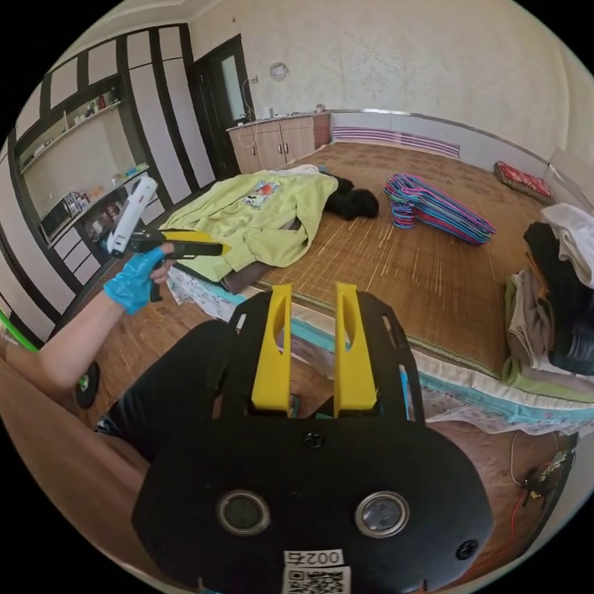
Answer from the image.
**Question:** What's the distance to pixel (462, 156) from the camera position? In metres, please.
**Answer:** 1.364 m.

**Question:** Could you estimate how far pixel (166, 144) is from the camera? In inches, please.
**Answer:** 91.8 in.

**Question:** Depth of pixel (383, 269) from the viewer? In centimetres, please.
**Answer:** 55.4 cm.

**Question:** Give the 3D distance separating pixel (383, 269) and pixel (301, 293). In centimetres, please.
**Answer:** 26.4 cm.

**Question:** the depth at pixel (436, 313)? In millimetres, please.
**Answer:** 434 mm.

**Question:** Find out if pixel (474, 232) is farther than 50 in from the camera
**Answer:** Nope.

